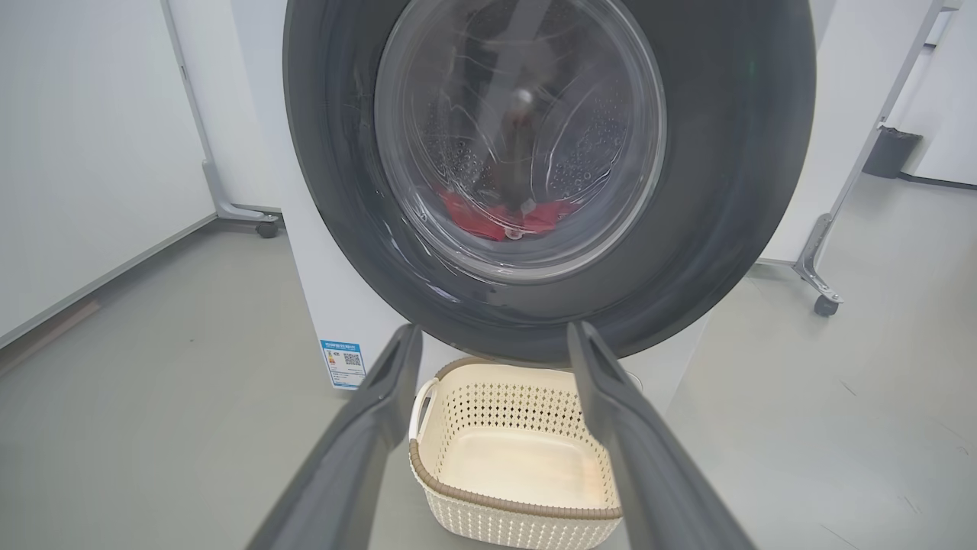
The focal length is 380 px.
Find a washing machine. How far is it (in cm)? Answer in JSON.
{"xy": [537, 150], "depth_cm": 47.1}
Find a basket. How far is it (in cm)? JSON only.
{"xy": [510, 463], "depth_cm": 57.7}
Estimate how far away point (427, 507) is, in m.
0.516
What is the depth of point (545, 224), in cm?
50.4
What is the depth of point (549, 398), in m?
0.587
